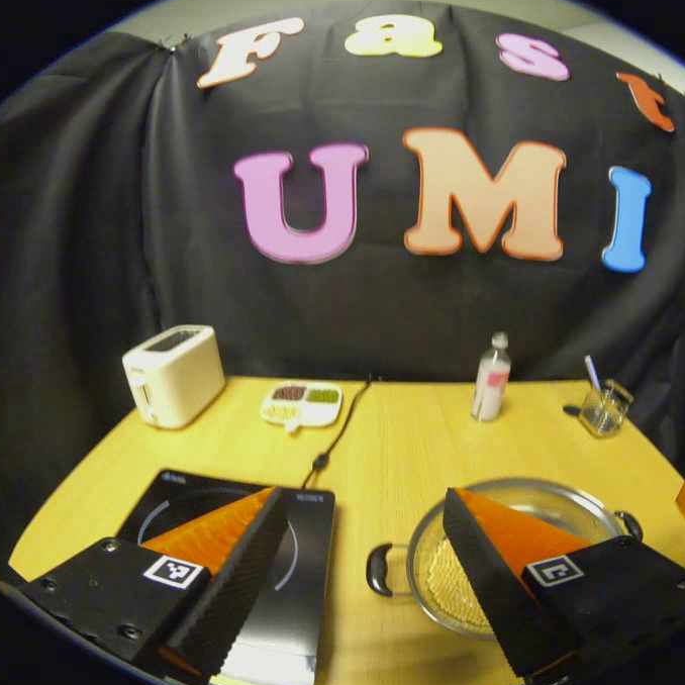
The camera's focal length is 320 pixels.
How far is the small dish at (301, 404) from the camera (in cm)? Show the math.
True size ~ 16.2 cm
Edges: (264, 405), (340, 409)
Size in the image = sqrt((340 - 264)**2 + (409 - 405)**2) = 76 px
Distance = focal length * true size / size in the image = 320 * 16.2 / 76 = 68.2 cm
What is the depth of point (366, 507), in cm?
40.9
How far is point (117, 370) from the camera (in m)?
0.631
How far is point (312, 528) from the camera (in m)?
0.322
